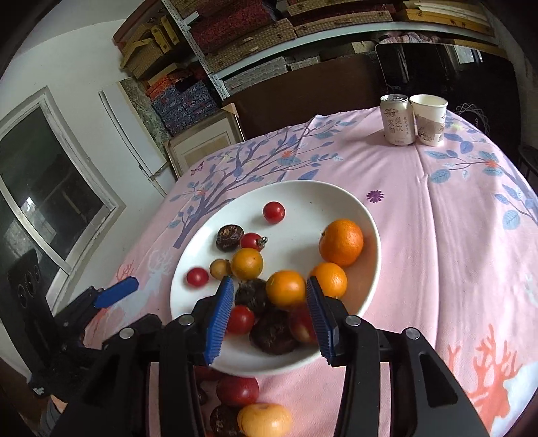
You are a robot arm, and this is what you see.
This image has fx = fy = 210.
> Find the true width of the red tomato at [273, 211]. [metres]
0.029 m
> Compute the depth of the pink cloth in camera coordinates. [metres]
0.147 m
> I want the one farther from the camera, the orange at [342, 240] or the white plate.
the white plate
